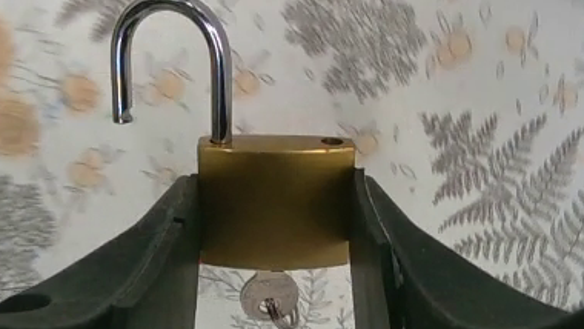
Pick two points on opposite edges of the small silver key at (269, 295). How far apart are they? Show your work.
Physical size ≈ 1.6 cm
Edges: (240, 295), (298, 295)
Size in the image = 298 - 240 = 58 px
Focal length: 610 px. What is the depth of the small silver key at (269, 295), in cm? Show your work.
Distance = focal length × physical size / size in the image = 610 × 1.6 / 58 = 16.8 cm
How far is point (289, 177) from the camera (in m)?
0.140
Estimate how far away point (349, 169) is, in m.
0.143
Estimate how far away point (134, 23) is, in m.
0.141
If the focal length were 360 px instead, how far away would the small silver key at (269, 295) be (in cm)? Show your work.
Distance = focal length × physical size / size in the image = 360 × 1.6 / 58 = 9.9 cm
